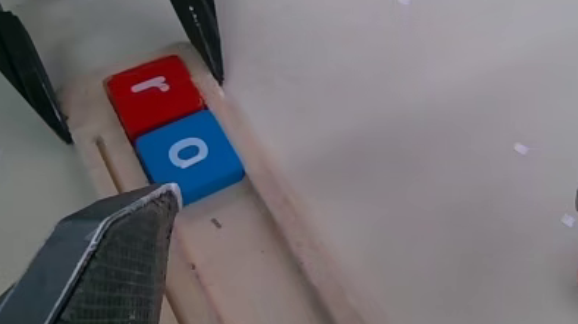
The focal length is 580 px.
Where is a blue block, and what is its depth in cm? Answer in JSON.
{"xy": [189, 153], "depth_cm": 21.9}
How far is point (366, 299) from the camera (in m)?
0.201
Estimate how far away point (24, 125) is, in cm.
22.9
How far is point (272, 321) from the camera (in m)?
0.194
